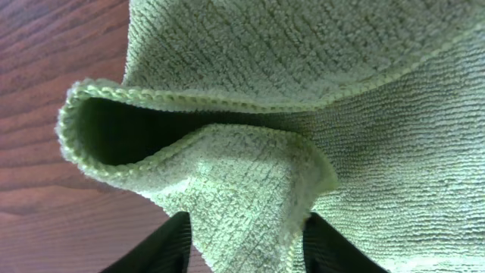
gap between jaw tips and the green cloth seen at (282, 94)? 5.2 centimeters.
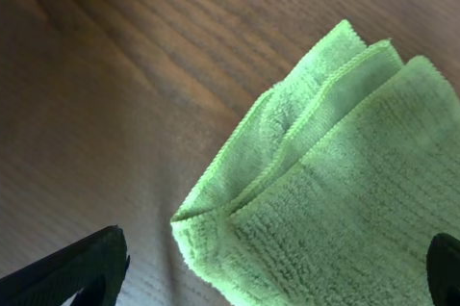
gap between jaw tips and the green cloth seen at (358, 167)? 8.5 centimeters.
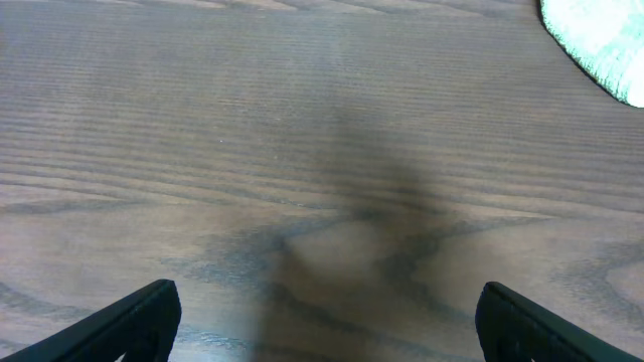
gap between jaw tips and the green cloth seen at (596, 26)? 32.2 centimeters.
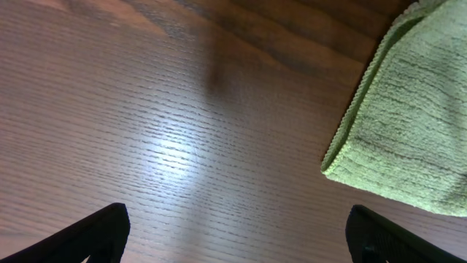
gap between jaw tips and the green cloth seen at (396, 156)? 12.1 centimeters.
